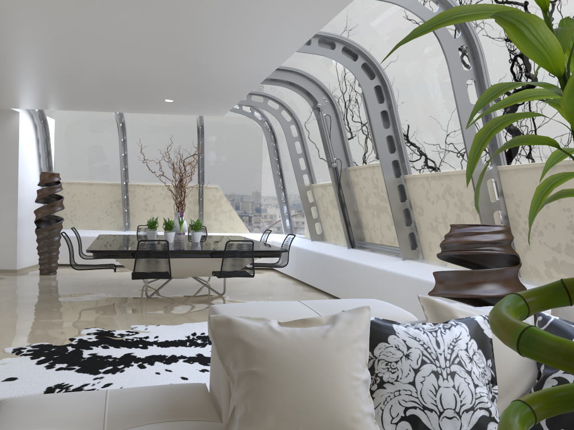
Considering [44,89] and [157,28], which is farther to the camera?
[44,89]

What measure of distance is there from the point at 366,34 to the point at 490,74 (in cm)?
156

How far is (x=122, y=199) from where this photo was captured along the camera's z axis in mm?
10098

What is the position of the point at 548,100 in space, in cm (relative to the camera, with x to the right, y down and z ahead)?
(23, -10, 44)

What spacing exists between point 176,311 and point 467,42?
4379mm

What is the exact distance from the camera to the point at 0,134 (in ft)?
29.3

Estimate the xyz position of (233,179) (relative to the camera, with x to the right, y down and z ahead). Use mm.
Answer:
(-1121, -746, 10413)

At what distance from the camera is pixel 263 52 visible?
5.08 meters

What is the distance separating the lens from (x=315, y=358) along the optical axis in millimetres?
1646

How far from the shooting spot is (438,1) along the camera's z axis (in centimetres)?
421

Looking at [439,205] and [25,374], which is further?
[439,205]

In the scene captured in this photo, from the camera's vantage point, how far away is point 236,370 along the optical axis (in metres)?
1.69

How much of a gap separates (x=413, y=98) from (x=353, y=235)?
251cm

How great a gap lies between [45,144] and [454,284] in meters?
8.99

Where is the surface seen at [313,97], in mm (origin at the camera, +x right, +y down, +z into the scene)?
(375, -1698, 7155)

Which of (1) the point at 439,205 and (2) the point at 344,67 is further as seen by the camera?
(2) the point at 344,67

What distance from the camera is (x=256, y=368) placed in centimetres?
164

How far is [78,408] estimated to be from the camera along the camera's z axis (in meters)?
2.01

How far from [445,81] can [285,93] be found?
3.71 m

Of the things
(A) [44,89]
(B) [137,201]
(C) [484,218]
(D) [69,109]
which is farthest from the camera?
(B) [137,201]

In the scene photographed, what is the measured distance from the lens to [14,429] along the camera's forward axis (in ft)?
5.96

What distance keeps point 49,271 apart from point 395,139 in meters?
6.48

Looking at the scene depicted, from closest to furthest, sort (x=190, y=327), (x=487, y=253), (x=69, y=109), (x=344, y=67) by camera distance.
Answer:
1. (x=487, y=253)
2. (x=190, y=327)
3. (x=344, y=67)
4. (x=69, y=109)
